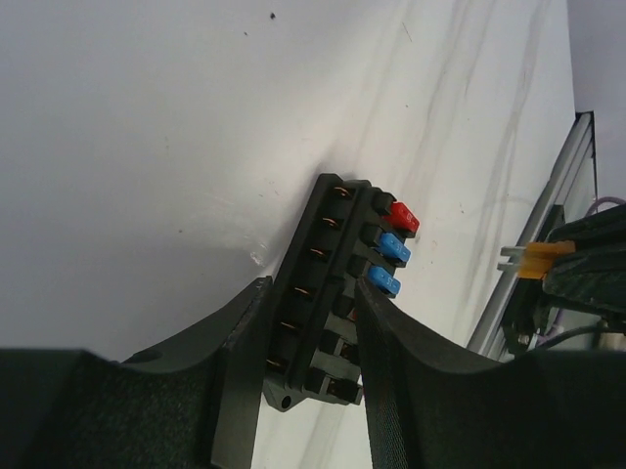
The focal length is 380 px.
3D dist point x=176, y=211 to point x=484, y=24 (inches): 11
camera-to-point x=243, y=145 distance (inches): 6
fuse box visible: 1
